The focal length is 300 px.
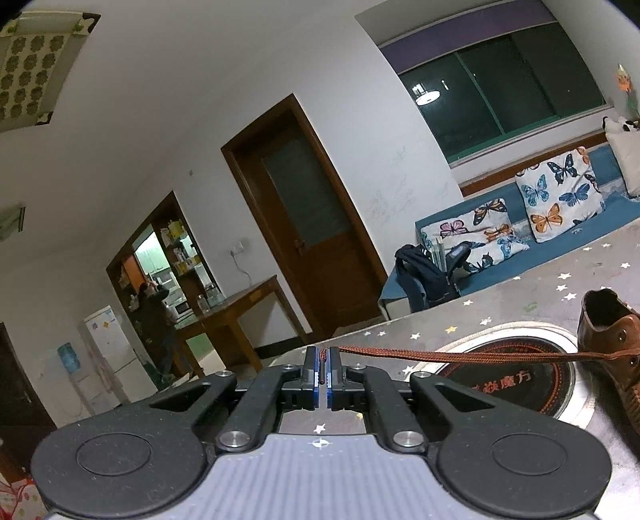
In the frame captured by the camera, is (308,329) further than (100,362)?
No

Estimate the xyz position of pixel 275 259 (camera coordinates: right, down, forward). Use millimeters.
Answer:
(-405, -194, 2615)

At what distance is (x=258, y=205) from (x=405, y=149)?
4.348 feet

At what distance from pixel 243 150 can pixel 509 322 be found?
8.595 ft

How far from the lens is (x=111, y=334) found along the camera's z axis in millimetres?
3255

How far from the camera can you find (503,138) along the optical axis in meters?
2.060

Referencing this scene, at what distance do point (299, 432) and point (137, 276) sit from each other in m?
4.299

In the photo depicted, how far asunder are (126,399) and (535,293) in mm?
4401

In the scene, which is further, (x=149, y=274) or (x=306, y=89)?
(x=149, y=274)

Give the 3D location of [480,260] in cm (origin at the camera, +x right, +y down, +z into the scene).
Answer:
(92.3, -12.5, 154.2)

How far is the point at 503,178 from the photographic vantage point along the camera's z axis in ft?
6.090

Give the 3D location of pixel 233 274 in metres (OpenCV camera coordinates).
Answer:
(-0.861, -0.074, 2.848)

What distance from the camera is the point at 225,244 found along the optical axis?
2767 mm

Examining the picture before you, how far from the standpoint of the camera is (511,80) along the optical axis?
1.819 meters

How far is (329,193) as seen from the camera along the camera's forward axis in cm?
247.5

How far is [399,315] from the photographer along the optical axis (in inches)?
55.49

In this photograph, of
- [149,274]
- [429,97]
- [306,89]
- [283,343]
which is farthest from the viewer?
[149,274]

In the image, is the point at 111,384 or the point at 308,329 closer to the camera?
the point at 308,329

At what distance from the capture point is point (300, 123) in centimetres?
208.4

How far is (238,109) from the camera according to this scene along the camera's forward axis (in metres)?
2.223

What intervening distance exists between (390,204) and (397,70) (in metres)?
1.412

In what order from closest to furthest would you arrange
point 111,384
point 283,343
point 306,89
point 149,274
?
point 306,89, point 283,343, point 111,384, point 149,274

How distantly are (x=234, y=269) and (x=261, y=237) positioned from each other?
0.481 m
